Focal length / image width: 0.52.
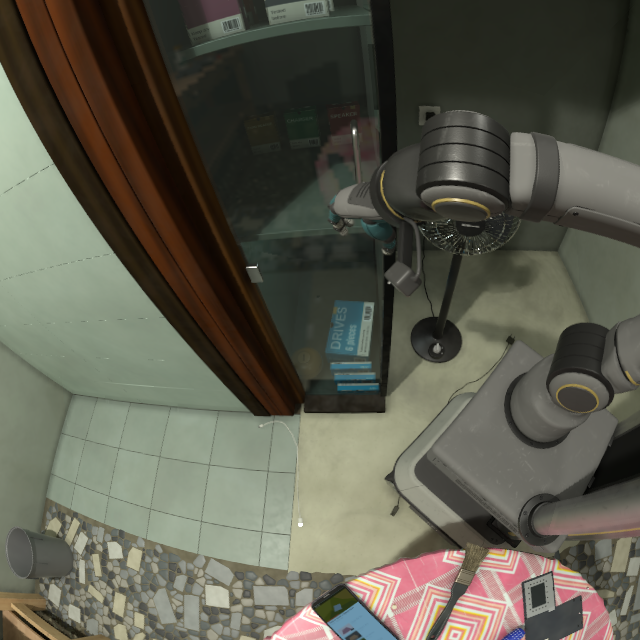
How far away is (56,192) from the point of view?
1.420 feet

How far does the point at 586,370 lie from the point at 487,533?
68.4 cm

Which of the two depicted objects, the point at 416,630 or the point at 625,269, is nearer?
the point at 416,630

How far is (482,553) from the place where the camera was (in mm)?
415

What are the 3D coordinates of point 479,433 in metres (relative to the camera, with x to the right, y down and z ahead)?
(0.265, 0.189, 0.486)

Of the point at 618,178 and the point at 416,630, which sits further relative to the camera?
the point at 416,630

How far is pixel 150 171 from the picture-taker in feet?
1.357

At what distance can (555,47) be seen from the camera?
27.59 inches

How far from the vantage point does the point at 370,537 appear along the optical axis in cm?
96.0

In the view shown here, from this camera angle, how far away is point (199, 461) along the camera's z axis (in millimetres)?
1197

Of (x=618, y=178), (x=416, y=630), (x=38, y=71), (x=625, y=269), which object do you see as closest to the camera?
(x=618, y=178)

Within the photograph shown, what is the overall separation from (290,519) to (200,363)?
63.9 cm

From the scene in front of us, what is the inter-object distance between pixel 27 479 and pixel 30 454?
13.2 cm

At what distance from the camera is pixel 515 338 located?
1300 mm

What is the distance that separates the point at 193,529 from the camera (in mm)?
1034

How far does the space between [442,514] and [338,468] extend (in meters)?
0.437

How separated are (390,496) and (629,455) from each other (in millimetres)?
854

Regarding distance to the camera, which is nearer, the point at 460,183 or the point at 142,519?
the point at 460,183

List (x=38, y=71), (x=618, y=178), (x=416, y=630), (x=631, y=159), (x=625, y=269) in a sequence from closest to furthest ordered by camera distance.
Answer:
(x=618, y=178) < (x=38, y=71) < (x=416, y=630) < (x=631, y=159) < (x=625, y=269)

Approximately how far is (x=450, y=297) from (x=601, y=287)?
2.837 feet

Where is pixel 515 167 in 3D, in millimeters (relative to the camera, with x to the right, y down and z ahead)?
(120, -94, 164)

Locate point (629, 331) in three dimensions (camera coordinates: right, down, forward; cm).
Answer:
(35.2, 1.3, 26.1)

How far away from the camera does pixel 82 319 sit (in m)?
0.788
